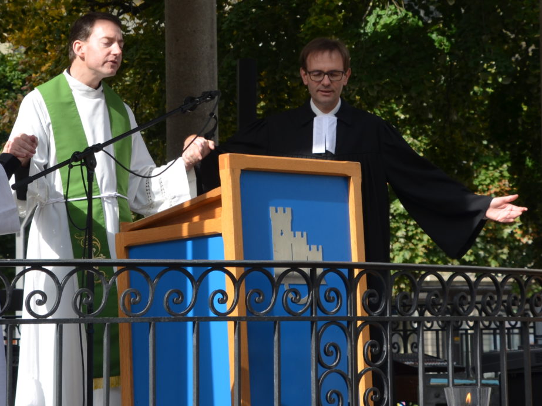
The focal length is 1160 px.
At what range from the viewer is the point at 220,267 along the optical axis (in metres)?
4.46

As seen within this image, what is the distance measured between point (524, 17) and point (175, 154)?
148 inches

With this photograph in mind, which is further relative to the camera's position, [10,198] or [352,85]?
[352,85]

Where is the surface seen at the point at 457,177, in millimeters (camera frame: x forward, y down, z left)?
(12235, -269, -1961)

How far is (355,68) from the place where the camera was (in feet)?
35.6

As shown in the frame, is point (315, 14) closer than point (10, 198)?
No

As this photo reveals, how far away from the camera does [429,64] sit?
10.8 m

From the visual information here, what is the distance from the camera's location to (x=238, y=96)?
6768 mm

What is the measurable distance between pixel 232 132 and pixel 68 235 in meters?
7.27

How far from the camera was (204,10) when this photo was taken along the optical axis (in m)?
9.24

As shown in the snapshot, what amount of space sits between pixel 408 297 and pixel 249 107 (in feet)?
6.95

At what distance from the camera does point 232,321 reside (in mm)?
4558

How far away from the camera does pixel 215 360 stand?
15.8 ft

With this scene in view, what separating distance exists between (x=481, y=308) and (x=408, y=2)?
21.1 feet

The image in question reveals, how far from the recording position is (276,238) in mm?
4797

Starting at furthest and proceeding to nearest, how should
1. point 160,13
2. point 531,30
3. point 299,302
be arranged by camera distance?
1. point 160,13
2. point 531,30
3. point 299,302

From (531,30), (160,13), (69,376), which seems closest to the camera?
(69,376)

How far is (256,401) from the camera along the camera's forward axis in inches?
185

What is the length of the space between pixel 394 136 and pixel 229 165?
61.6 inches

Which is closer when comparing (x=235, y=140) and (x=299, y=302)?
(x=299, y=302)

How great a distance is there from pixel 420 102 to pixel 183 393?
6477 mm

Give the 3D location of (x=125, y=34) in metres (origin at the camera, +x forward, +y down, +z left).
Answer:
(13.63, -1.99, 1.71)

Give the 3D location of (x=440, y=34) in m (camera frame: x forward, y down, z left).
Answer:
(10.97, -1.59, -1.60)
